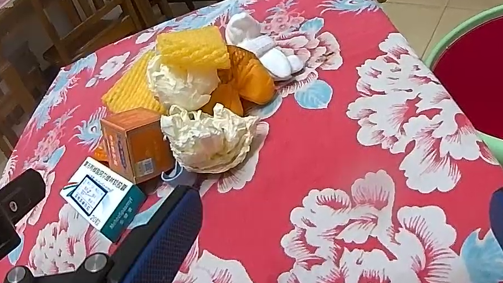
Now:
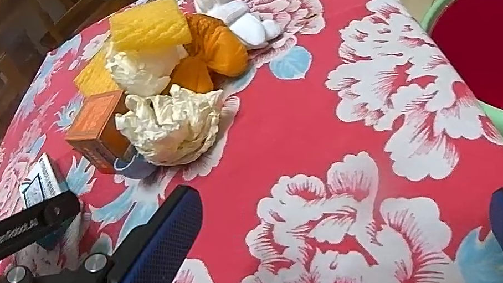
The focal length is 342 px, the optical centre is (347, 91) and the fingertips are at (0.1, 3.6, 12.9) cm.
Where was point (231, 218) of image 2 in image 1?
[267, 224]
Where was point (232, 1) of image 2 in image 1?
[261, 36]
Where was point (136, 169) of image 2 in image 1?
[184, 178]
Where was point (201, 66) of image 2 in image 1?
[234, 93]
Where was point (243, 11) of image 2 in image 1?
[271, 46]
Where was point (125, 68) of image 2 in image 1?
[171, 79]
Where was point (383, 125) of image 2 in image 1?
[397, 149]
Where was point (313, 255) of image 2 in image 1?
[342, 253]
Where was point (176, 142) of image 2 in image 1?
[209, 152]
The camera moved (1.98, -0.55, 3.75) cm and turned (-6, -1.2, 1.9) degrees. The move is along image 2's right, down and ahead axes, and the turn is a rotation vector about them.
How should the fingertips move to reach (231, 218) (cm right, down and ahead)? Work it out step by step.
Match in image 1: (267, 224)
Lens distortion: too large to triangulate
Estimated depth ≈ 17.2 cm
Right of the camera ≈ -6.4 cm
Down from the camera ≈ 7.1 cm
Offset = (right, down, depth) − fingertips = (-6.4, 7.1, 17.2) − (0.1, 3.6, 12.9) = (-6.5, 3.5, 4.3) cm
Between the fingers? no
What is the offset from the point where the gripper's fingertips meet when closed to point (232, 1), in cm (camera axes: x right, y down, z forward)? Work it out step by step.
Match in image 1: (261, 36)
Lens distortion: too large to triangulate
Estimated depth ≈ 27.1 cm
Right of the camera ≈ -9.7 cm
Down from the camera ≈ -7.6 cm
Offset = (right, down, depth) − fingertips = (-9.7, -7.6, 27.1) − (0.1, 3.6, 12.9) = (-9.8, -11.2, 14.2) cm
Between the fingers? no
